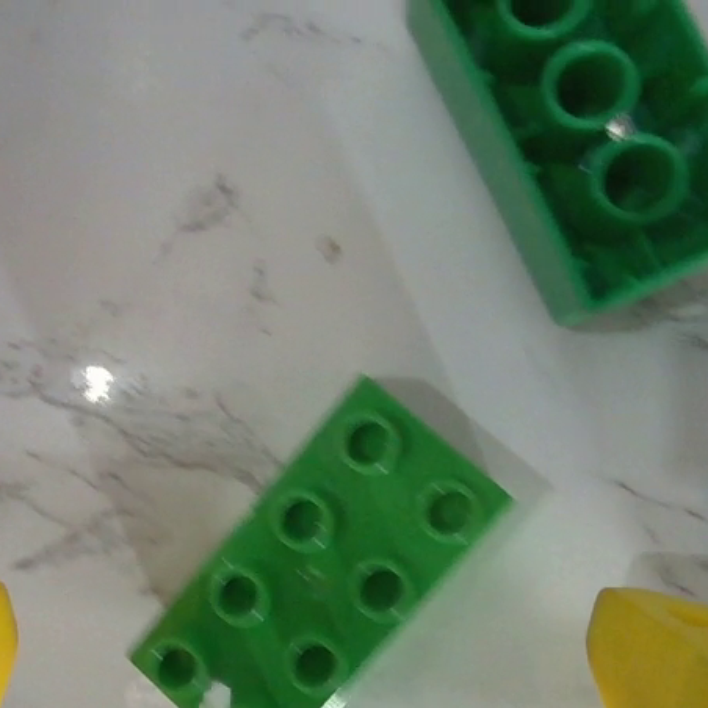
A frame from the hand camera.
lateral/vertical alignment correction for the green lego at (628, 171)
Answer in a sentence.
That's 5.0 cm right and 6.2 cm up.
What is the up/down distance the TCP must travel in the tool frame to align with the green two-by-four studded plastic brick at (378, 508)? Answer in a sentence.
I'd say 1.2 cm up.
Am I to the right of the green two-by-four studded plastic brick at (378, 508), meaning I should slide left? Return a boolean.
false
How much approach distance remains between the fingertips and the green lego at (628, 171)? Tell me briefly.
Estimated 3.0 cm.
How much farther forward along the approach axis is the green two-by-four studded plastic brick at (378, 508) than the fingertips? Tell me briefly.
About 1.1 cm, forward only.
